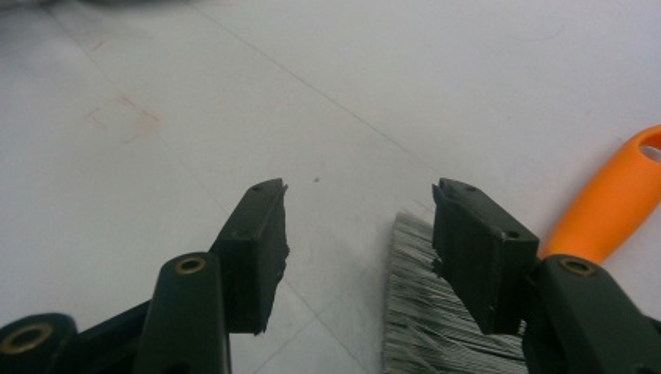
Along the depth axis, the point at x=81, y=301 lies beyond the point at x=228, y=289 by 2.7in.
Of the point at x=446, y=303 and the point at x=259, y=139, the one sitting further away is the point at x=259, y=139.
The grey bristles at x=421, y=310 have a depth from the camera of 5.2in.
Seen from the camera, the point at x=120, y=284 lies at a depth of 5.7in.
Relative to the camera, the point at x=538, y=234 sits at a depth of 5.9in.
